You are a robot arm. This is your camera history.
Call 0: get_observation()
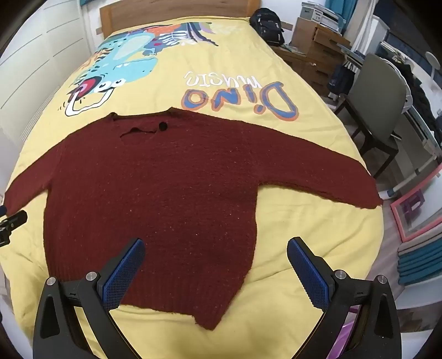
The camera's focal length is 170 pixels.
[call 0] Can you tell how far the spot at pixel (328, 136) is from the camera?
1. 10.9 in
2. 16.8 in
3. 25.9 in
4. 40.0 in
2
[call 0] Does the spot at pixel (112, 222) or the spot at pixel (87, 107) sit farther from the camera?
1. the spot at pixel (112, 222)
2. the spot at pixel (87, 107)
2
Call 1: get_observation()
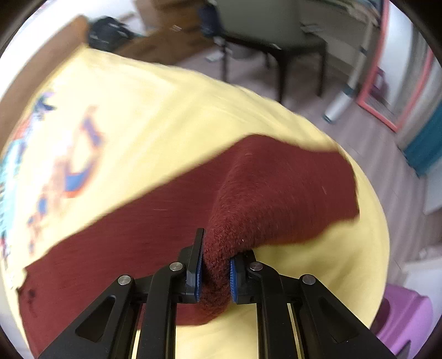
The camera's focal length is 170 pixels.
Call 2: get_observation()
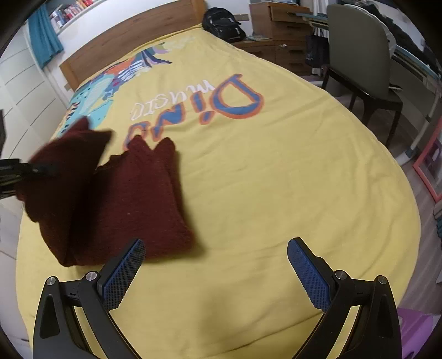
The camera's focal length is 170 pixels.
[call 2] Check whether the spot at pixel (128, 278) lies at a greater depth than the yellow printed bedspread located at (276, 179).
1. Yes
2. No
2
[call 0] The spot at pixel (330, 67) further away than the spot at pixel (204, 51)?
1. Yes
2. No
1
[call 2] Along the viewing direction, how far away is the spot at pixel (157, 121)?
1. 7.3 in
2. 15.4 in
2
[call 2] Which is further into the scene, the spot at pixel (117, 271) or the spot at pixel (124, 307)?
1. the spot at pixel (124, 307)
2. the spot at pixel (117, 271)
1
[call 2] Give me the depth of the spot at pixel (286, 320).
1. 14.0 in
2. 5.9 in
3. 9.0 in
2
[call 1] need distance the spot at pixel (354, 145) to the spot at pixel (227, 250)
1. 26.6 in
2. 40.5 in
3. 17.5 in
2
